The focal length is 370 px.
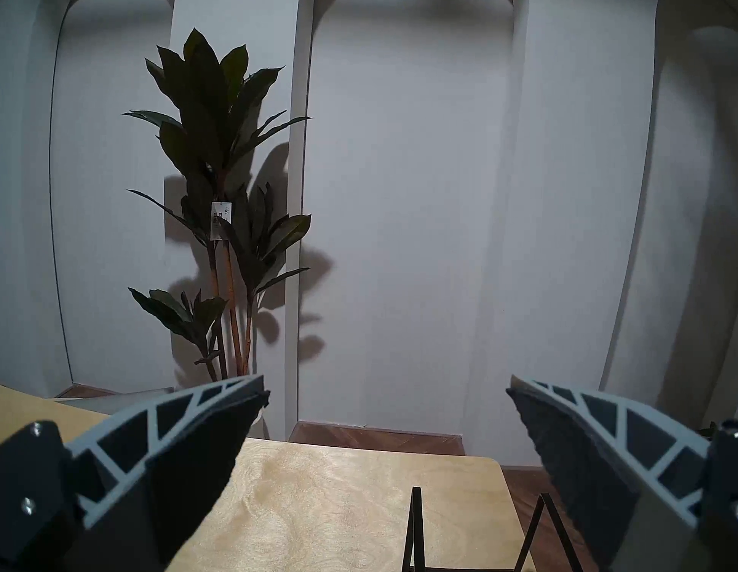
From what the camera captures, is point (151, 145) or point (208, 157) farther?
point (151, 145)

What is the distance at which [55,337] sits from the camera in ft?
5.791

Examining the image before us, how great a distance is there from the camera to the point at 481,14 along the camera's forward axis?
1.289m

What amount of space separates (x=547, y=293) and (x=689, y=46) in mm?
1277

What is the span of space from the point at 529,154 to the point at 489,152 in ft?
0.686

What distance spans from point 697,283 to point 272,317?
1.886 metres

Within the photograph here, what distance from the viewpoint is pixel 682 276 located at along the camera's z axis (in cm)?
144.8

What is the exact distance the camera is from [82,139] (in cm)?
155.1

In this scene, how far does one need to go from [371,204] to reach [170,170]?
78.7cm

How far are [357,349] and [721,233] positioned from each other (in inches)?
69.36

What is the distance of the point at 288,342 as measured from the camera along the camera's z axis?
1.530m

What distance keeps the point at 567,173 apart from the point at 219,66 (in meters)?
1.176

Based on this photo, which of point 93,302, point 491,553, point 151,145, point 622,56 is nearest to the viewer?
point 491,553

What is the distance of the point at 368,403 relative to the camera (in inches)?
68.97

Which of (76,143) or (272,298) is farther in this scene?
(76,143)

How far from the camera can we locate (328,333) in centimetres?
168.3

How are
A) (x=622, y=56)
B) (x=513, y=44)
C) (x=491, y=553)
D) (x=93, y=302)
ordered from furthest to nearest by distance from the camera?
(x=93, y=302), (x=513, y=44), (x=622, y=56), (x=491, y=553)

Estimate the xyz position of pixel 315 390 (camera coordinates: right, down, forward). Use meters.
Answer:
(-0.258, 0.494, 1.761)

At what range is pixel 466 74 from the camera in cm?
135.1

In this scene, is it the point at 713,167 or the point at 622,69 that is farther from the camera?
the point at 713,167

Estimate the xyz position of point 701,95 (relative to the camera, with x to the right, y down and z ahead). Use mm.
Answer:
(1429, -825, 1253)

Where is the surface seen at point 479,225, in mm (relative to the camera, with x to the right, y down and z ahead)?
(453, -248, 1484)

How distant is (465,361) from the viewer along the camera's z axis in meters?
1.638
